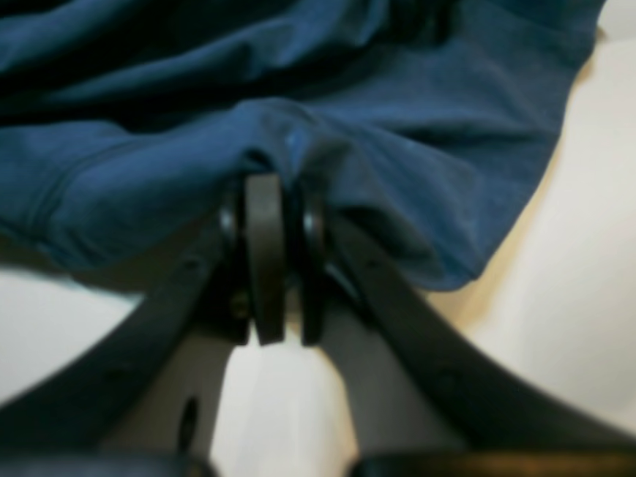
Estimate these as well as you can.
> Depth order question: does the surface at x=602, y=122 come after the surface at x=485, y=122 going away from the camera? Answer in JSON.
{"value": true}
> Quick check: how far is the surface at x=596, y=93 from the surface at x=485, y=122 (cm)? A rough figure will do. Answer in JSON.
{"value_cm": 9}
> Figure out whether the surface at x=171, y=294 or the surface at x=596, y=93 is nearer the camera. Answer in JSON.
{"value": "surface at x=171, y=294"}
> Camera-wise, the surface at x=485, y=284 or the surface at x=202, y=253, which is closer? Answer in JSON.
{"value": "surface at x=202, y=253"}
> Give me the direct distance from the surface at x=602, y=122 to the surface at x=171, y=294. Answer in cm. A rough figure will do. Answer in JSON.
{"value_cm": 24}
> Find the depth of the surface at x=517, y=125. Answer in cm. A rough figure will do. Answer in JSON.
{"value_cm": 18}
> The surface at x=202, y=253 is how far from the surface at x=485, y=284 (cm)? A rough figure will do. Answer in JSON.
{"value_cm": 15}
